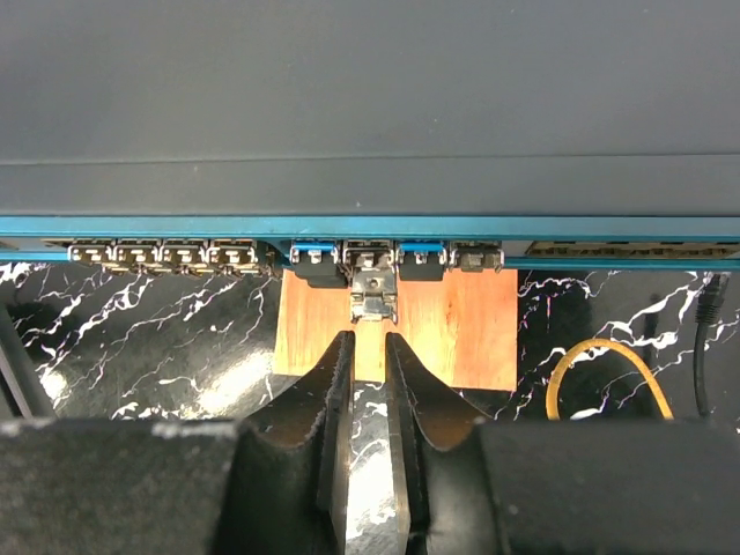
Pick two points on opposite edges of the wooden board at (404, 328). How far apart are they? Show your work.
Real size ≈ 22.1 cm
Edge pixels: (278, 327), (516, 330)
Apparent size = sqrt((516 - 278)^2 + (330 - 327)^2) = 238 px
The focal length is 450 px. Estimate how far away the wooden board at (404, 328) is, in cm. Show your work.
Depth = focal length * real size / apparent size = 450 * 22.1 / 238 = 41.8 cm
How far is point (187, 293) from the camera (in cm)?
48.0
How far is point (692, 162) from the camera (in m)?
0.108
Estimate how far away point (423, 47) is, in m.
0.123
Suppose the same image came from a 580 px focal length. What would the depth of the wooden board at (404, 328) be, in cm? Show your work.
Depth = focal length * real size / apparent size = 580 * 22.1 / 238 = 53.9 cm
